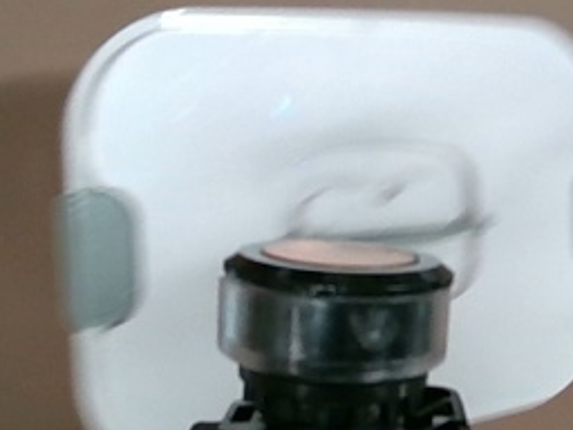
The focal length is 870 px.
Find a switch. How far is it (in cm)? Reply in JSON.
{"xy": [332, 319], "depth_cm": 12.5}
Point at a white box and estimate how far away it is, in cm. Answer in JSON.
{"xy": [175, 131], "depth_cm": 42.9}
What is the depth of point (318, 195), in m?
0.467
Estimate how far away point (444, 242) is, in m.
0.506
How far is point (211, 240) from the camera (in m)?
0.438
